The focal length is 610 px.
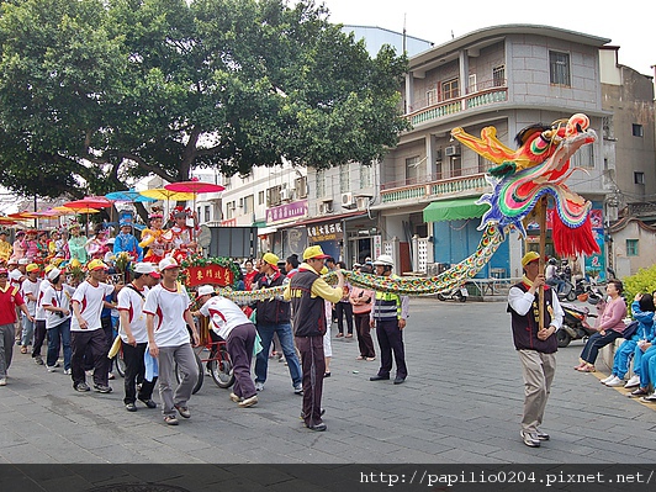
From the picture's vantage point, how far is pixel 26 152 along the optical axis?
57.1 feet

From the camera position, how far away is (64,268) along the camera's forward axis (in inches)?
456

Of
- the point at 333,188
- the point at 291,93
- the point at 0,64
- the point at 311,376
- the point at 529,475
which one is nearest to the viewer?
the point at 529,475

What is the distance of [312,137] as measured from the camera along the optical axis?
54.4 feet

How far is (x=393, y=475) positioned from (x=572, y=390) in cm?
422

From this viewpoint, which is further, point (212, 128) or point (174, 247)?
point (212, 128)

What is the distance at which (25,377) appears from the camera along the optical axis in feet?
32.4

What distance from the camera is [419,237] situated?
28.8 m

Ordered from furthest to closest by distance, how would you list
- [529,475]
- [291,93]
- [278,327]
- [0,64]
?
1. [291,93]
2. [0,64]
3. [278,327]
4. [529,475]

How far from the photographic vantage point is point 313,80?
57.8 feet

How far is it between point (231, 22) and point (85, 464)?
14.2 metres

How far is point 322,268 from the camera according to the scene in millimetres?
6945

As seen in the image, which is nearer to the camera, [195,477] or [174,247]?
[195,477]

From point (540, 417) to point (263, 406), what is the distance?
11.4 ft

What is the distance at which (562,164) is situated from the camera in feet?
19.6

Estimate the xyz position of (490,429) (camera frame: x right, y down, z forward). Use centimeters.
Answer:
(169, 191, 625)

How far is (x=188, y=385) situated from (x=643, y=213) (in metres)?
25.6

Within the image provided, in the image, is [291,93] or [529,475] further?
[291,93]

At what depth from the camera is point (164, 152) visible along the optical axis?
19.5 metres

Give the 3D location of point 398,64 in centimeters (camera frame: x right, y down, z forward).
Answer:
(228, -582, 1939)

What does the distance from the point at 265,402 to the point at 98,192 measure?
14.5m

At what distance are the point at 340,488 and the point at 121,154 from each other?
1608 cm

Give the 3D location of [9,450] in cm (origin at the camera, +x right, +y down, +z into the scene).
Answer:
(-306, 197, 590)
